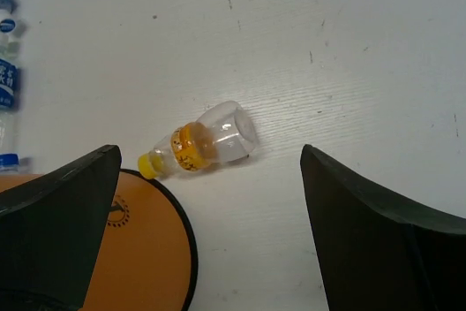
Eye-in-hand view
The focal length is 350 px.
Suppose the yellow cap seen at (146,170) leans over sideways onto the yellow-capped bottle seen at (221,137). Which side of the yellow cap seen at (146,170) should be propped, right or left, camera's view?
Right
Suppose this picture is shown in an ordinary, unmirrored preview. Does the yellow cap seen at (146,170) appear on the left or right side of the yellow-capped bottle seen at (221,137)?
Left
